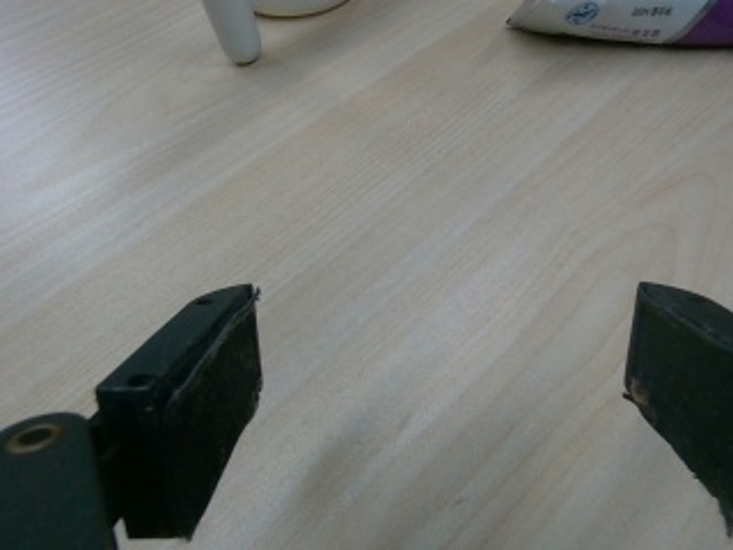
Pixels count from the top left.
distance from camera to the point at (456, 358)?
Answer:
138 mm
distance from camera to the point at (505, 225)?
Answer:
162 mm
distance from camera to the point at (411, 241)?
Answer:
162 mm
distance from camera to the point at (562, 60)?
Answer:
208 mm
distance from camera to the point at (179, 381)?
Answer:
68 mm
